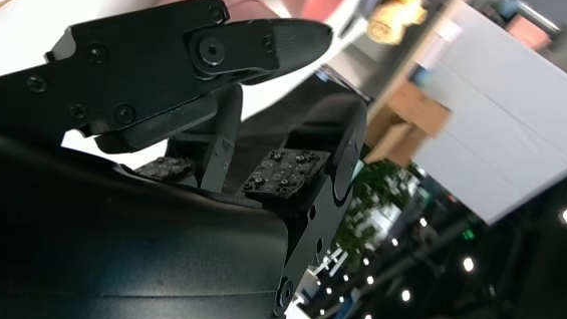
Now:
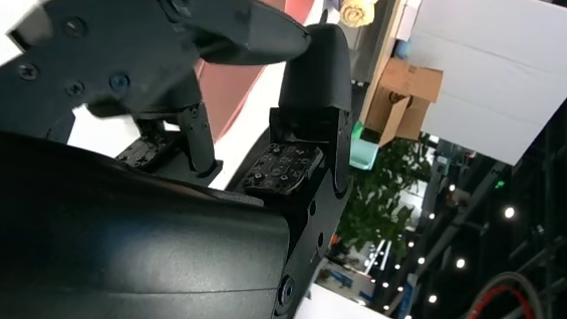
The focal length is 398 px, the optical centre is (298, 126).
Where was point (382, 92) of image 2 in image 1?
[387, 112]
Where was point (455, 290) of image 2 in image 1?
[391, 318]
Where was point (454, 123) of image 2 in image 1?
[446, 164]
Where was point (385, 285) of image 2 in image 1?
[329, 291]
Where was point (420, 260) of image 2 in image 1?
[369, 279]
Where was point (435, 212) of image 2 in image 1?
[399, 239]
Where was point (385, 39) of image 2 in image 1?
[407, 62]
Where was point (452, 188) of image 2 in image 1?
[423, 222]
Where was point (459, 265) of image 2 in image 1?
[404, 296]
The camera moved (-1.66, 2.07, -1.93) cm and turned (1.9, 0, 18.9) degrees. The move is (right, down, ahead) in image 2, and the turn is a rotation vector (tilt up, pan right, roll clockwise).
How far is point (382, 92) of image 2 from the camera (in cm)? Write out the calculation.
Match in image 1: (387, 112)
Lens distortion: small
Corrected for the turn = (387, 112) rotated by (-1.9, 0, -18.9) degrees = (380, 97)
Shift in y = 97 - 92 = 5 px, too small to triangulate
Depth ≈ 180.6 cm
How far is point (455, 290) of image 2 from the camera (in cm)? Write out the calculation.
Match in image 1: (391, 318)
Lens distortion: small
Corrected for the turn = (391, 318) rotated by (-1.9, 0, -18.9) degrees = (453, 293)
Shift in y = 293 - 290 = 3 px, too small to triangulate
Depth ≈ 444.6 cm
